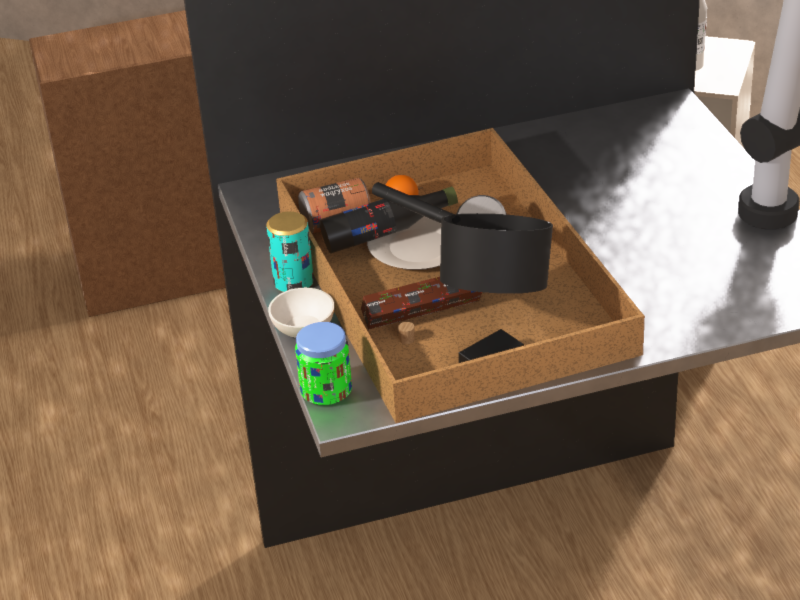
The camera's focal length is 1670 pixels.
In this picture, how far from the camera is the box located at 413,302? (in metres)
From where the picture was taken, the box located at 413,302 is about 2.60 m away.

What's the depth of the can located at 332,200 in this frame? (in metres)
From the lens, the can located at 332,200 is about 2.81 m away.

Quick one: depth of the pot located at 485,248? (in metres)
The distance between the lens and the pot located at 485,248 is 2.47 m.

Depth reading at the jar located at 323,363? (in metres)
The camera depth at the jar located at 323,363 is 2.43 m.

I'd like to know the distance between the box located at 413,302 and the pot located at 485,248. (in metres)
The estimated distance from the pot located at 485,248 to the box located at 413,302 is 0.19 m.

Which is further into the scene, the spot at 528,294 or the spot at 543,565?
Of the spot at 528,294 and the spot at 543,565, the one farther from the camera is the spot at 543,565.

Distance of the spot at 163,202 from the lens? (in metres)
The distance from the camera to the spot at 163,202 comes out to 4.10 m.

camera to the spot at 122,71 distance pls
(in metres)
The distance between the lens and the spot at 122,71 is 3.87 m.

